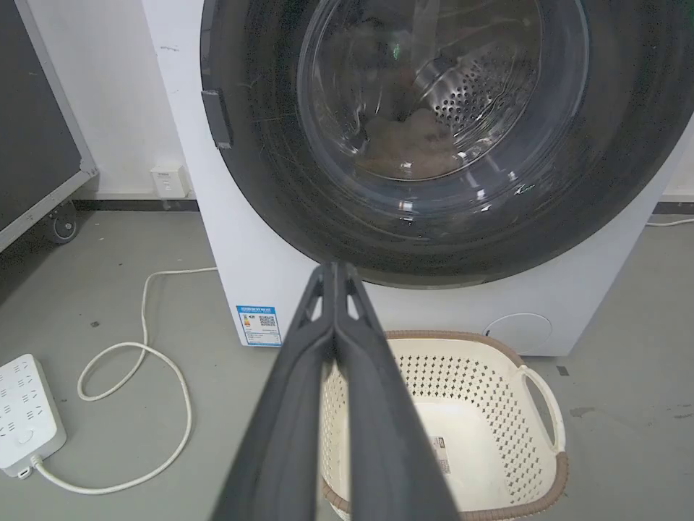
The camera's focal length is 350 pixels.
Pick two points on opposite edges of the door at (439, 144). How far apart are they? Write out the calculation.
Real size ≈ 47.5 cm
Edges: (216, 144), (675, 144)
Size in the image = 675 − 216 = 459 px
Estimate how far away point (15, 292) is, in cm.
88.7
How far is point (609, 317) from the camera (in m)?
0.742
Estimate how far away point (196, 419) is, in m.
0.601
